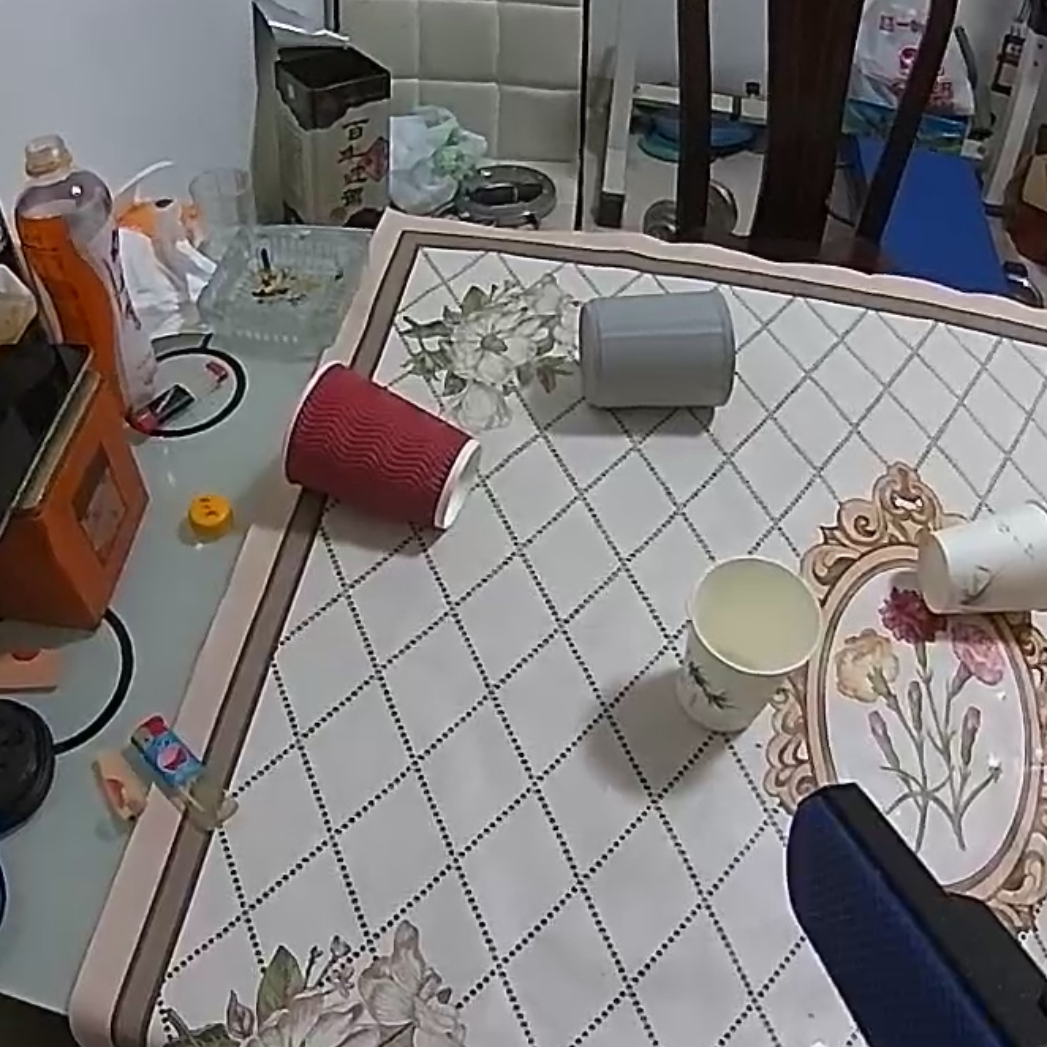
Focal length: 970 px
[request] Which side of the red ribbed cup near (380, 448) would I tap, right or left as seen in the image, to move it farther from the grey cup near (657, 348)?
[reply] right
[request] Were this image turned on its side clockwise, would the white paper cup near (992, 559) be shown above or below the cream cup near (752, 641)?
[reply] below
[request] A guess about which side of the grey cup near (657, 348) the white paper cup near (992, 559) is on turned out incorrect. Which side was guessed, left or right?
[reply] left
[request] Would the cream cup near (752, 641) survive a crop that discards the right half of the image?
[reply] no
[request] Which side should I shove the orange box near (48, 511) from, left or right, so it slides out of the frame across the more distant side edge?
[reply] left
